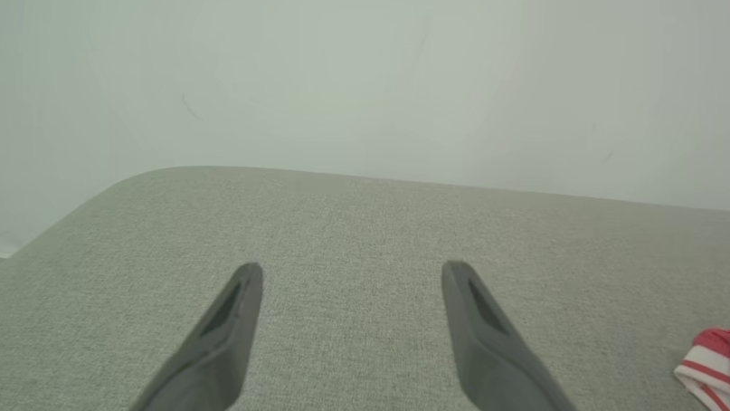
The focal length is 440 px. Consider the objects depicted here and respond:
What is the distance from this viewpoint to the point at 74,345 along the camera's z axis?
237mm

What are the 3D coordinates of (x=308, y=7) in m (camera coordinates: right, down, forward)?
(-0.069, -0.242, 0.573)

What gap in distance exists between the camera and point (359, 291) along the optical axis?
0.281 m

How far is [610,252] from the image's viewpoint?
0.340m

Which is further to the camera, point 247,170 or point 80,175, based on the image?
point 80,175

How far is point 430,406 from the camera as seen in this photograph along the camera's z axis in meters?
0.207

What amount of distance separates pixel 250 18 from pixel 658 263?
20.58 inches

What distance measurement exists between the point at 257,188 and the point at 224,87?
249 mm

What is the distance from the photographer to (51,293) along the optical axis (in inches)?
11.05

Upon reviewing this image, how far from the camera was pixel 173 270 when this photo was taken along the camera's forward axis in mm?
302

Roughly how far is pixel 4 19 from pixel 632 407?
32.67 inches

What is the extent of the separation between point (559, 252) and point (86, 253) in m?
0.361

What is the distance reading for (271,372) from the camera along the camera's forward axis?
0.728 feet

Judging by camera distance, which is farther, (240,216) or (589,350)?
(240,216)

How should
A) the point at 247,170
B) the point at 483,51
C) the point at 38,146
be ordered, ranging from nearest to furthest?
the point at 247,170, the point at 483,51, the point at 38,146

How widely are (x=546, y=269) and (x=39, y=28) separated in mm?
710

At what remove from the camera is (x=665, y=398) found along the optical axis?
21.6cm

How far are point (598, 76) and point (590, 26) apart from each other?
2.37 inches

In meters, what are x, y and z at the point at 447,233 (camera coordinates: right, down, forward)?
(0.066, 0.022, 0.353)

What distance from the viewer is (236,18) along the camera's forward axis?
58.3 cm

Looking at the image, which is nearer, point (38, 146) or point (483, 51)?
point (483, 51)

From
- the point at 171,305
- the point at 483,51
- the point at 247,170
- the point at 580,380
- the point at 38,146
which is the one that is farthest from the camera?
the point at 38,146

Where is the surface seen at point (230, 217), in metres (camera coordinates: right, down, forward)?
(-0.115, 0.010, 0.373)
